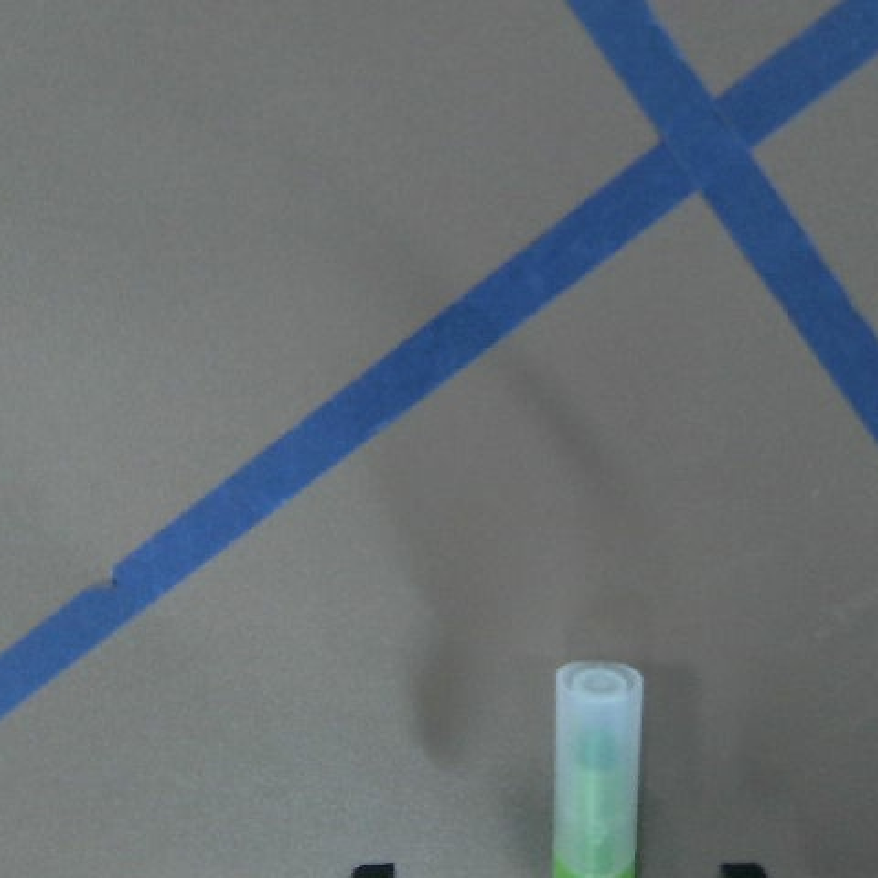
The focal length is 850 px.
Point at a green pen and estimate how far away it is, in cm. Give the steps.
Position in the image: (597, 694)
Endpoints: (554, 769), (637, 771)
Span in pixels = √((637 - 554)² + (771 - 769)²) = 83 px
Actual span ≈ 1.5 cm
Distance = focal length · actual span / span in pixels = 850 · 1.5 / 83 = 15.4 cm
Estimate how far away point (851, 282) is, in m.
0.14
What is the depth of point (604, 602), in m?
0.16
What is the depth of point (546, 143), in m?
0.14
